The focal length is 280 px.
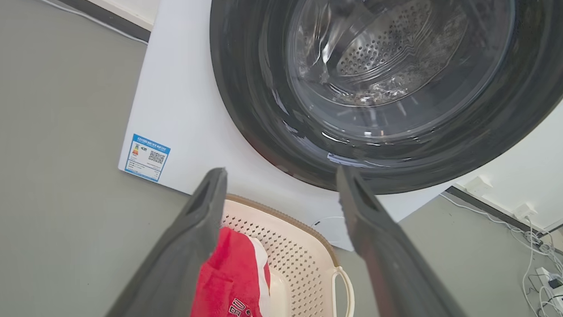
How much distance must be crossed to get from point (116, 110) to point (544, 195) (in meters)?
1.657

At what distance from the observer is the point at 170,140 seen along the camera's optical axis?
1.605ft

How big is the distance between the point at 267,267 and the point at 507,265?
1058mm

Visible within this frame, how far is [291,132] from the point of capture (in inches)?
17.25

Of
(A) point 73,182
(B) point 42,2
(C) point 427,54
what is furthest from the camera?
(B) point 42,2

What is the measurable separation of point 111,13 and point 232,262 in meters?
0.899

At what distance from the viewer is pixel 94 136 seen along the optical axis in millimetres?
588

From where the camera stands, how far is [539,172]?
42.92 inches

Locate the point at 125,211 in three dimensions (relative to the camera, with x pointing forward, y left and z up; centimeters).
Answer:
(52.2, 29.0, -9.9)

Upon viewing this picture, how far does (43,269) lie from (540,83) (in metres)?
0.750

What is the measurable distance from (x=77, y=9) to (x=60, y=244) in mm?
811

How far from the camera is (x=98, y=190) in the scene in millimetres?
524

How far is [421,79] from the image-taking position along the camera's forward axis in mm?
419

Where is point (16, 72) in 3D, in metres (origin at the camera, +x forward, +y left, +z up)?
(0.590, 0.600, 0.193)

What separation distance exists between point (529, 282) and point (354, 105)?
1.164m

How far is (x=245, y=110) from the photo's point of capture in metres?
0.410

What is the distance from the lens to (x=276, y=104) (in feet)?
1.348

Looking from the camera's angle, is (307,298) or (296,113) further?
(307,298)

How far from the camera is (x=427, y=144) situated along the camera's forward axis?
1.430 feet

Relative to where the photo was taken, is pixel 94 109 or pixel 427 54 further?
pixel 94 109

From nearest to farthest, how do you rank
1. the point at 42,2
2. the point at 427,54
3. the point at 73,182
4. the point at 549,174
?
the point at 427,54 < the point at 73,182 < the point at 42,2 < the point at 549,174

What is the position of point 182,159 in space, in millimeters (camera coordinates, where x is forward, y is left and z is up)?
(520, 186, 0)
